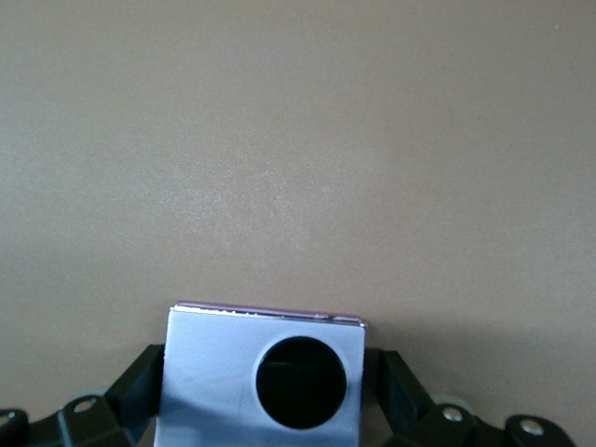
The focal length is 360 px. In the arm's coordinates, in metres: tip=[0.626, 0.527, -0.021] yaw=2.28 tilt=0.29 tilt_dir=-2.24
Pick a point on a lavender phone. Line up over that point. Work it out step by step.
Lavender phone: at (265, 372)
Going straight down, the gripper lands at: (276, 356)
Error right in the image: about 0.001 m
Error up in the image: about 0.002 m
Image right, in the arm's axes = (cos(yaw), sin(yaw)) = (cos(2.28), sin(2.28)) = (-0.651, 0.759)
Image up, in the arm's axes = (-sin(yaw), cos(yaw)) = (-0.759, -0.651)
Move = error right * image right + error up * image up = 0.001 * (-0.651, 0.759) + 0.002 * (-0.759, -0.651) = (-0.002, -0.001) m
New position = tip + move = (0.626, 0.527) + (-0.002, -0.001) = (0.624, 0.526) m
Length of the move = sqrt((-0.002)^2 + (-0.001)^2) = 0.002 m
Lined up already (within 0.02 m)? 0.002 < 0.02, so yes
